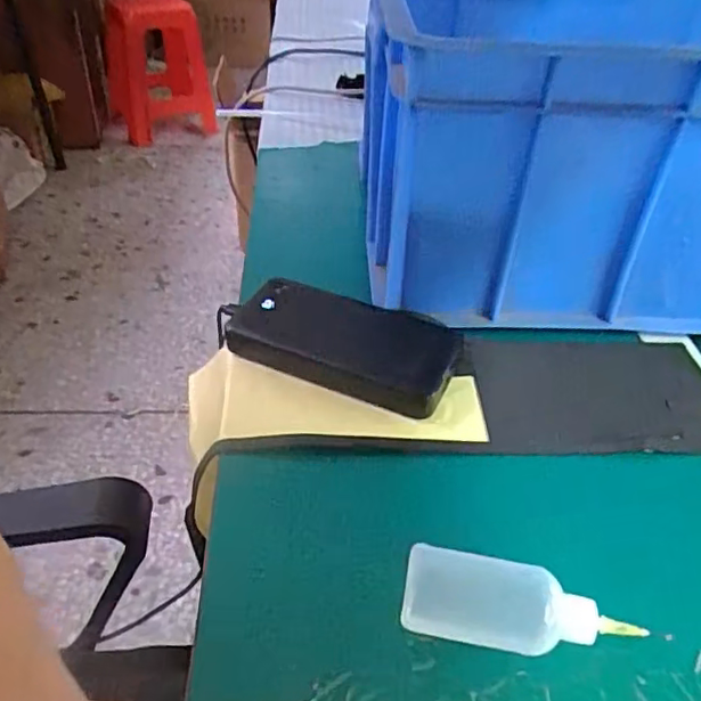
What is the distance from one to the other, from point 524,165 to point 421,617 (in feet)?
0.93

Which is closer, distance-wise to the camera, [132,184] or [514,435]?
[514,435]

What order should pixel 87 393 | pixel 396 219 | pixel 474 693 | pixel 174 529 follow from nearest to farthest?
1. pixel 474 693
2. pixel 396 219
3. pixel 174 529
4. pixel 87 393

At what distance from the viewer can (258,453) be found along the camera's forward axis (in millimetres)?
391

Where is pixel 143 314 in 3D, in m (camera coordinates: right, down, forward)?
(-0.553, -0.097, 1.730)

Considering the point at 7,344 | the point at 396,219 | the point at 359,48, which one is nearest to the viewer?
the point at 396,219

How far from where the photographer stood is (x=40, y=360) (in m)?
1.64

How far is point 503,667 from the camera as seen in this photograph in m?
0.29

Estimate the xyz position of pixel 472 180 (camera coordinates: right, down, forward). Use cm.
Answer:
(8.0, -11.2, 42.8)

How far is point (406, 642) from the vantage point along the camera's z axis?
11.88 inches

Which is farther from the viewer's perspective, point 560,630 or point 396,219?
point 396,219

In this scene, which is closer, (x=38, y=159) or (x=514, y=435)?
(x=514, y=435)

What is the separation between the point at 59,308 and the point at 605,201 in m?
1.74

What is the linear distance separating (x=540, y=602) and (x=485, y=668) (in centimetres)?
3.9

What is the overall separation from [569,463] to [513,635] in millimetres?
129

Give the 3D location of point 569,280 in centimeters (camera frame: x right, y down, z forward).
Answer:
(15.9, -5.1, 47.3)

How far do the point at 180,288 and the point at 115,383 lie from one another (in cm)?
47.5

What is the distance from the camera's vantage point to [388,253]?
0.51 meters

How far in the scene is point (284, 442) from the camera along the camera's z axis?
0.39 meters

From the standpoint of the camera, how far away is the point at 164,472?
1.33 meters

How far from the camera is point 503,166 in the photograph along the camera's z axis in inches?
16.49

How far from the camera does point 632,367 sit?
0.45 metres

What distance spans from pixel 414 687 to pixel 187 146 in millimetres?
2688
